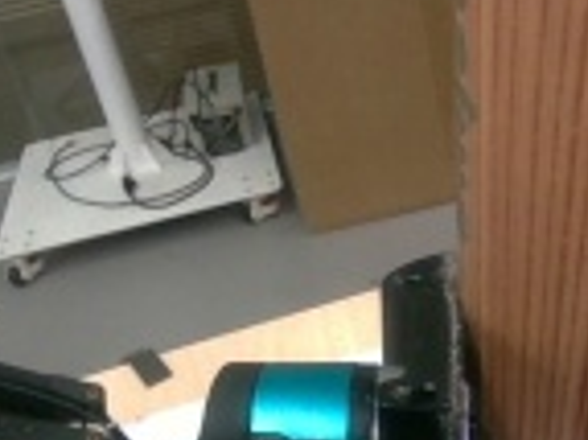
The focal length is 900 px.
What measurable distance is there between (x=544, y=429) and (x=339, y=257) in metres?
1.856

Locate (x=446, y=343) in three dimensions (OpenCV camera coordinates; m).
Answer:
(0.015, 0.012, 0.085)

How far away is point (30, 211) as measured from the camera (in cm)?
229.9

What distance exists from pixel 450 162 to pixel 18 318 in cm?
99.6

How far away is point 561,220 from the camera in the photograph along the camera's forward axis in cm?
7.8

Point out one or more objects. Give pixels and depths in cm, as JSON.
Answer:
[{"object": "wooden handle", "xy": [573, 154], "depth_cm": 7.6}]

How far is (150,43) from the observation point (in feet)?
8.339

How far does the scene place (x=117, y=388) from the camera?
0.683 m

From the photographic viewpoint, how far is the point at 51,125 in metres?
2.717

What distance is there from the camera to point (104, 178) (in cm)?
236.4

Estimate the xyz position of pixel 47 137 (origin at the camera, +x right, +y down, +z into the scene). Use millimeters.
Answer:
(-684, -227, 2729)

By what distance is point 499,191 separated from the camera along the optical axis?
0.080 metres

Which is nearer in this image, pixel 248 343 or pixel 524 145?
pixel 524 145

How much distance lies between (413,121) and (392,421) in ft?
6.262

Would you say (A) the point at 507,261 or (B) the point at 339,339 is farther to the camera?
(B) the point at 339,339

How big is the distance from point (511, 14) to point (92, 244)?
223.3 cm

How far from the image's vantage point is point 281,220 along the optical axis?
2.144 meters
